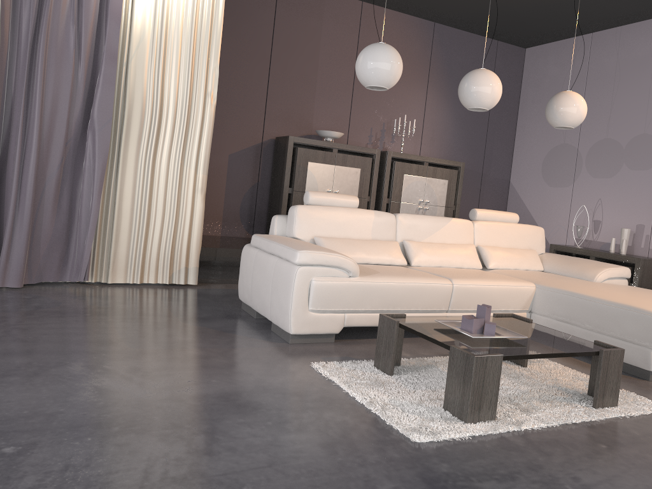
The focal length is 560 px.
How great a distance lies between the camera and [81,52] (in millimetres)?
3860

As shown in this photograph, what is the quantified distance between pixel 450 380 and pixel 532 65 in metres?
5.97

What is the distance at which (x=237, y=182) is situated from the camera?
578 cm

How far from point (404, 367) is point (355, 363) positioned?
25 centimetres

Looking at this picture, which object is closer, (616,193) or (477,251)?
(477,251)

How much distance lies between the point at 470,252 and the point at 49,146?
3.10 m

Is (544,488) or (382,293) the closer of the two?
(544,488)

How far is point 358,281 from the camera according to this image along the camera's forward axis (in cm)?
322

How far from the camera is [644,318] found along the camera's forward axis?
10.4 ft

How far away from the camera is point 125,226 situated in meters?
4.22

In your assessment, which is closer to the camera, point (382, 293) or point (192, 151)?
point (382, 293)

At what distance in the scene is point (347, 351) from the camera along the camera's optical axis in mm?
3094

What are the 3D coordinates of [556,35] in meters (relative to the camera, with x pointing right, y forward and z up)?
(2.73, 6.69, 2.15)

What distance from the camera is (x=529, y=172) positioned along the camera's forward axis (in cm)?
715

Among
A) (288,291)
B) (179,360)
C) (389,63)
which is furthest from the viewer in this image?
(389,63)

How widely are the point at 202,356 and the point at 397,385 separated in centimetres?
95

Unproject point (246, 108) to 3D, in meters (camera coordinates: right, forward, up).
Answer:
(-0.81, 5.75, 1.10)

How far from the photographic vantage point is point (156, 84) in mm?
4233

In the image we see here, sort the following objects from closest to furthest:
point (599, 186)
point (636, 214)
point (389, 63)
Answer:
1. point (389, 63)
2. point (636, 214)
3. point (599, 186)

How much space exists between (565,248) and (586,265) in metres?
1.85

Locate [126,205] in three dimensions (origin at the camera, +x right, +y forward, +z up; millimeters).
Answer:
(-1488, 4205, 79)

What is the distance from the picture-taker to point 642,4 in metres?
5.47

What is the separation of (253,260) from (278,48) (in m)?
3.00
